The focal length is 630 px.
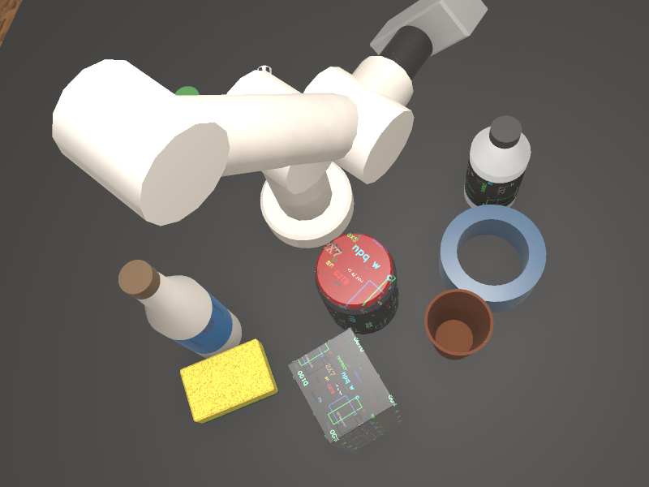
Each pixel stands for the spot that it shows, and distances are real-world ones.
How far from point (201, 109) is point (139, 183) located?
0.086m

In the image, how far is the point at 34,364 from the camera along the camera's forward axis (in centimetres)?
75.8

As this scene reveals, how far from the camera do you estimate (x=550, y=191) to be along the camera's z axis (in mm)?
745

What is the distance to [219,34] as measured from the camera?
2.924 ft

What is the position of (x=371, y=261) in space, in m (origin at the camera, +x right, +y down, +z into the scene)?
(0.047, 0.018, 0.619)

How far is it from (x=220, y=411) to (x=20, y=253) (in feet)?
1.159

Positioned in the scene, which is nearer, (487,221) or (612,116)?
(487,221)

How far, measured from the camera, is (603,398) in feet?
2.161

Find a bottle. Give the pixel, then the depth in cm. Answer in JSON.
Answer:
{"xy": [182, 309], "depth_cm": 58.2}

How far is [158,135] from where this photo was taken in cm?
40.7

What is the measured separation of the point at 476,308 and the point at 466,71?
0.336m

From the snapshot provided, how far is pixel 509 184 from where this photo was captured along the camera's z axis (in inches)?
26.38

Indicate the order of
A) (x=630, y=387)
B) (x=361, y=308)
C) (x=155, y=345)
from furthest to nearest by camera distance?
(x=155, y=345) > (x=630, y=387) > (x=361, y=308)

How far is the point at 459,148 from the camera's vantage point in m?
0.780

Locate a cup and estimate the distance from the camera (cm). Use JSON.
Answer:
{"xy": [458, 323], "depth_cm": 70.2}

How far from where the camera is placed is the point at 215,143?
1.465ft

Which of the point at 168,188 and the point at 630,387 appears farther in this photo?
the point at 630,387

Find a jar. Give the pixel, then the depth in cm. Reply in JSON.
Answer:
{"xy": [358, 282], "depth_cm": 61.4}

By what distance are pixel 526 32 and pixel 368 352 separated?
46.7cm

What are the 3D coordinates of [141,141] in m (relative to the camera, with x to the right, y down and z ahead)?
(-0.118, -0.066, 0.407)
